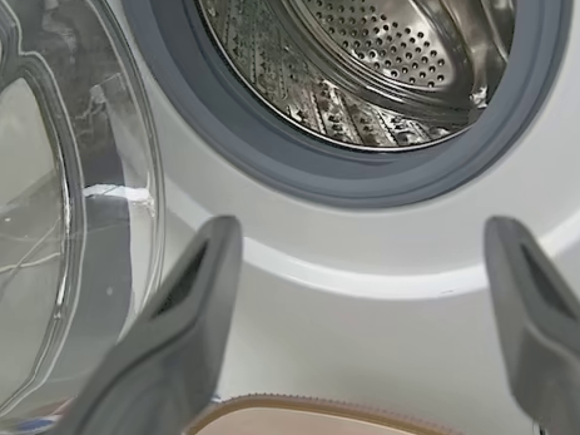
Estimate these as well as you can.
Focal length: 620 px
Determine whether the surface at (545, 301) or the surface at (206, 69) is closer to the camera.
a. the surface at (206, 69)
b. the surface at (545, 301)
b.
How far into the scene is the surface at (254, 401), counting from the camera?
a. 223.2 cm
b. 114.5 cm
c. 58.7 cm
c.
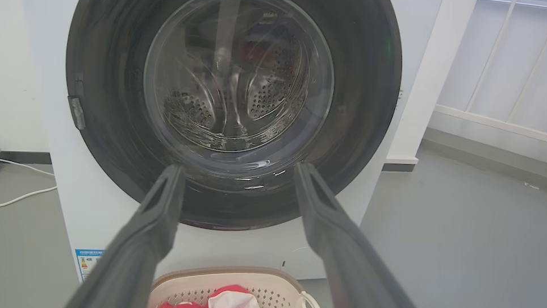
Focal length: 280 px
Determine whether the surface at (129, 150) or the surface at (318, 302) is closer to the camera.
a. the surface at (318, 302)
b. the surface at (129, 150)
b.
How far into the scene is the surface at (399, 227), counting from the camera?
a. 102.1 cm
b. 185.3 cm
a.
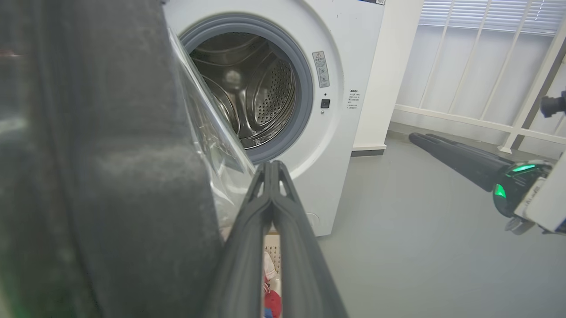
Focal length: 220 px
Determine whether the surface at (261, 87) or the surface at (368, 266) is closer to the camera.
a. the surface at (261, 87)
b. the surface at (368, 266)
b.
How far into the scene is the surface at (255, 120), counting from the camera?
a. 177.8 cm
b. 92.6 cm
b.
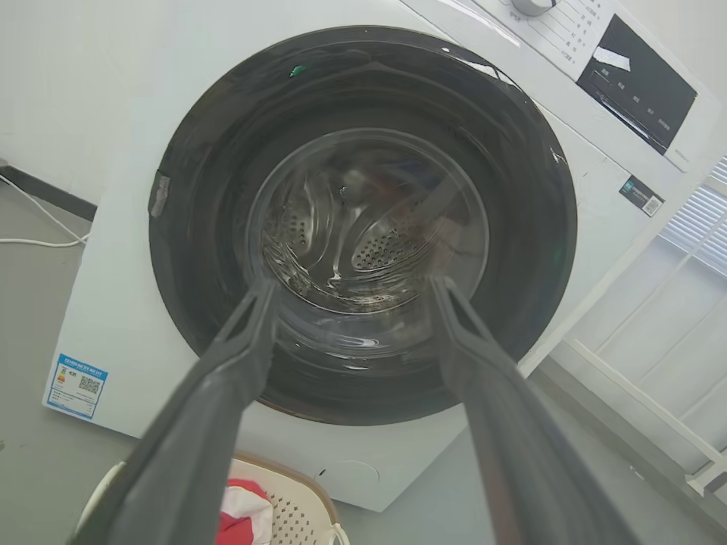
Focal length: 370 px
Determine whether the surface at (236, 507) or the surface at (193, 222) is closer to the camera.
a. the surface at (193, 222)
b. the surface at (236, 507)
a.
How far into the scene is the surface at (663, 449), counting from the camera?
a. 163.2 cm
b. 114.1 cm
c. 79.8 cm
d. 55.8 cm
a.
